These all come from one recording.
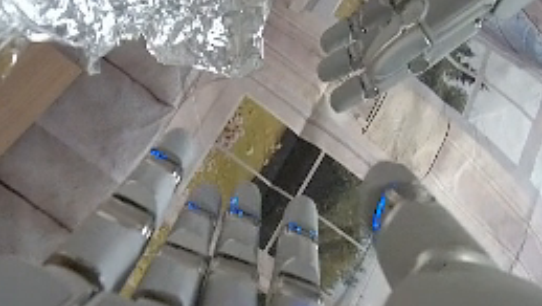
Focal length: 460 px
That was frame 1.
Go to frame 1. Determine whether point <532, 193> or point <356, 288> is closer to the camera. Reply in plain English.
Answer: When point <532, 193> and point <356, 288> are compared by distance to the camera, the closer is point <356, 288>.
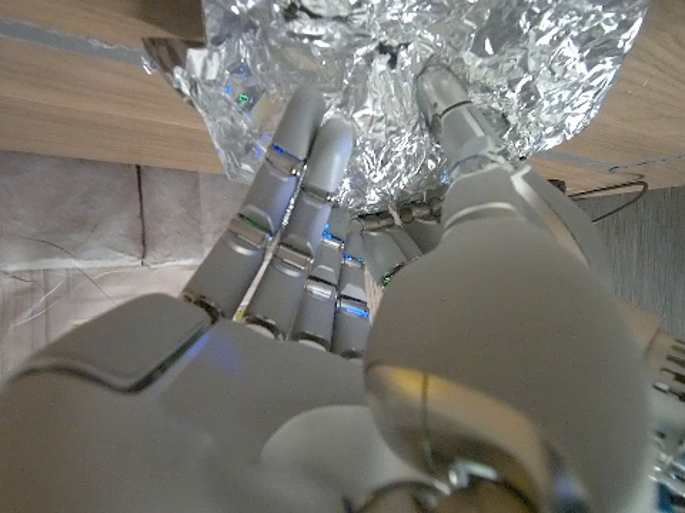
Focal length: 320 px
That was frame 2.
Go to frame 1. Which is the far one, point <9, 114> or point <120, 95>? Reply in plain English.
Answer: Of point <9, 114> and point <120, 95>, the camera is farther from point <120, 95>.
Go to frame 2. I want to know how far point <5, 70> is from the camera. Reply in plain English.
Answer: The depth of point <5, 70> is 7.3 inches.
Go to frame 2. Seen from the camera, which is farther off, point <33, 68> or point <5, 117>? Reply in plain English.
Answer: Between point <33, 68> and point <5, 117>, the more distant from the lens is point <5, 117>.
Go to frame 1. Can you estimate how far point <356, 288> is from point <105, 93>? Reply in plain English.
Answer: The segment joining point <105, 93> and point <356, 288> has a length of 15.0 inches.
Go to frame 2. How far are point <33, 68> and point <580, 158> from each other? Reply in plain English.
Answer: Point <580, 158> lies at a distance from point <33, 68> of about 18.6 inches.
